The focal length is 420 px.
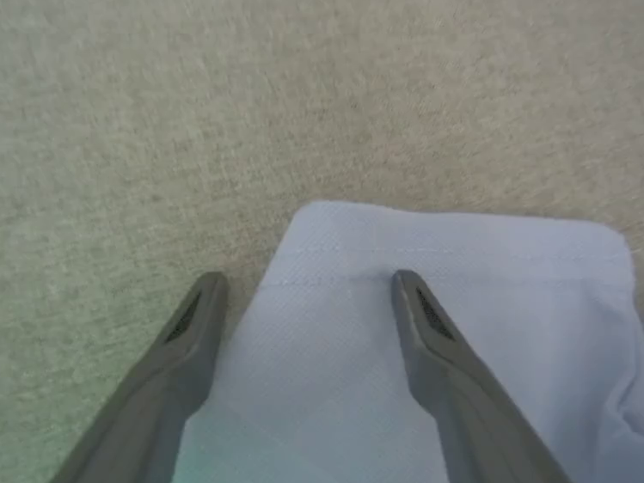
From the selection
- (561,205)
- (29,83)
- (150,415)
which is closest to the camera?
(150,415)

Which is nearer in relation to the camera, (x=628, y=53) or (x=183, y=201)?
(x=183, y=201)

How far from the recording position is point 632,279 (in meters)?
0.138

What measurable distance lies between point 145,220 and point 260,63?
2.30 inches

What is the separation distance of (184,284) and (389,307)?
0.056 meters

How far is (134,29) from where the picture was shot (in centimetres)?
12.3

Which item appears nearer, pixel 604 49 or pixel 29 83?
pixel 29 83

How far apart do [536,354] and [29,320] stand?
13.9 cm

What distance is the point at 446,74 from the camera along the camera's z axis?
0.140 m

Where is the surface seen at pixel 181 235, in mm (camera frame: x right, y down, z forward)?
(-38, -2, 115)

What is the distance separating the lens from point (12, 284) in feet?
0.345

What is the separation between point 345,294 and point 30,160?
91 millimetres

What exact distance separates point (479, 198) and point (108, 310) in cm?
11.1

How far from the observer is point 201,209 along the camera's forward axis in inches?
4.60

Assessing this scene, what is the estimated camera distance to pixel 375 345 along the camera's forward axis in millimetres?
114

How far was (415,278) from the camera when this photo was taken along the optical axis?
0.356 ft

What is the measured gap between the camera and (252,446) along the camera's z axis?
110 millimetres

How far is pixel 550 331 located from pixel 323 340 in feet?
0.233

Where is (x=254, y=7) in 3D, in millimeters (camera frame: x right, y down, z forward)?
(-22, -75, 132)

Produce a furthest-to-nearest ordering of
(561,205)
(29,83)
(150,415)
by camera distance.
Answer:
(561,205), (29,83), (150,415)

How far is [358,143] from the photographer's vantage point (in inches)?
5.09

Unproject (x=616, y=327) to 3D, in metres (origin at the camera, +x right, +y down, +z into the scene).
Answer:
(0.093, 0.027, 0.133)
